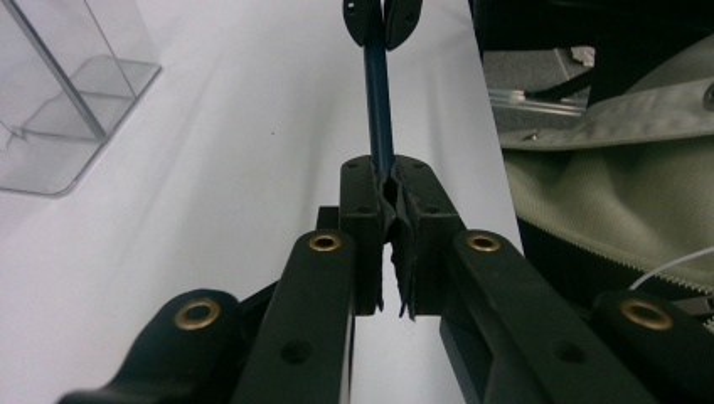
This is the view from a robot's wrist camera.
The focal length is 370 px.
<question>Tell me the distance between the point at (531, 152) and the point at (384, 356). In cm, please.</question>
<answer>roughly 23.0 cm</answer>
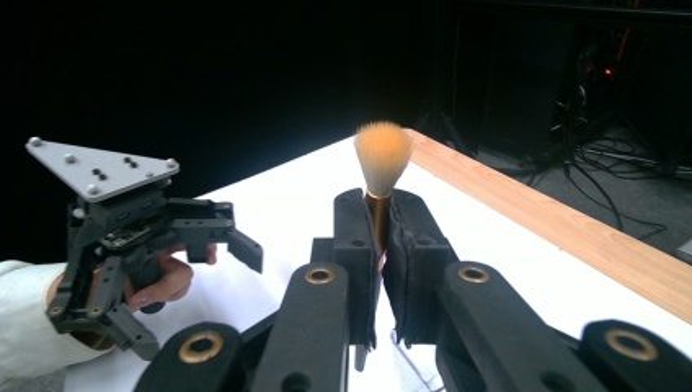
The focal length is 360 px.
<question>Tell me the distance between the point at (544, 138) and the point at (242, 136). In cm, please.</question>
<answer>roughly 126.0 cm</answer>
